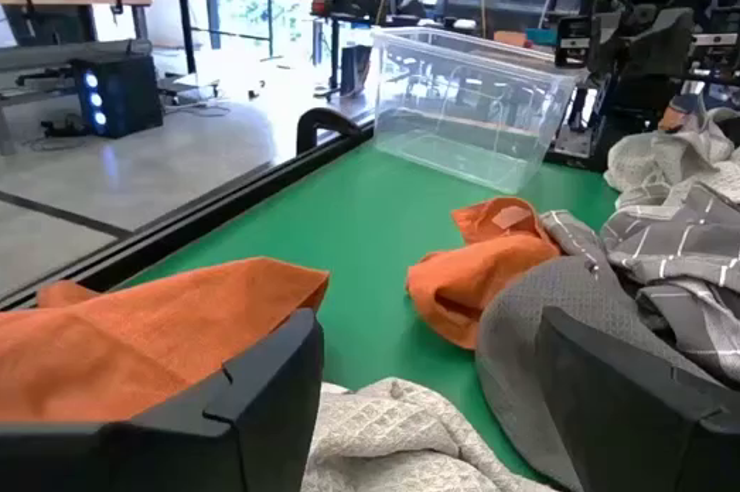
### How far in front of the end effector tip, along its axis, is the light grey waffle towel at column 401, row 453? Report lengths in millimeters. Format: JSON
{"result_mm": 66}

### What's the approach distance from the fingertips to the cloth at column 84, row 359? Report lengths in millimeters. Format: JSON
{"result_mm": 61}

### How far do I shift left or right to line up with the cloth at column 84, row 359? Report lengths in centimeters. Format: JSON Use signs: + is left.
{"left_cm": 13.2}

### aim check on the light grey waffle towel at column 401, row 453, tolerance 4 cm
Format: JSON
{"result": false}

